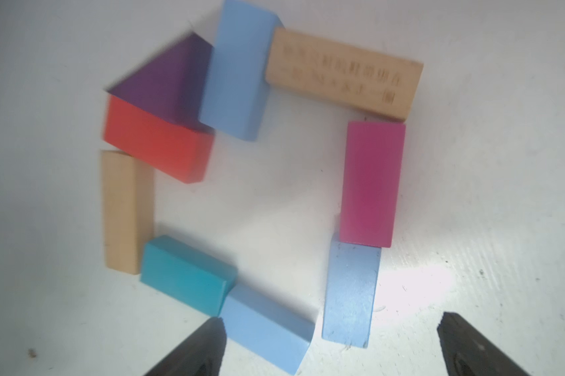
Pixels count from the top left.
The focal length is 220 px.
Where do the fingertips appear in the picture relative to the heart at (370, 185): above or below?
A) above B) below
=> B) below
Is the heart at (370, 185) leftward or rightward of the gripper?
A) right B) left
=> A) right
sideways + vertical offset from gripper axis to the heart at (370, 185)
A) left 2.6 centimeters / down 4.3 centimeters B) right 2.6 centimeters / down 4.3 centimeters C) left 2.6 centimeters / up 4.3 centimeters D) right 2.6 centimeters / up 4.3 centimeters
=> D) right 2.6 centimeters / up 4.3 centimeters
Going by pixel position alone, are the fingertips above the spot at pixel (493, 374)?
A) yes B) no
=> A) yes
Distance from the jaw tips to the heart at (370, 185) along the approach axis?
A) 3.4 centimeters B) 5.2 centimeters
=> A) 3.4 centimeters
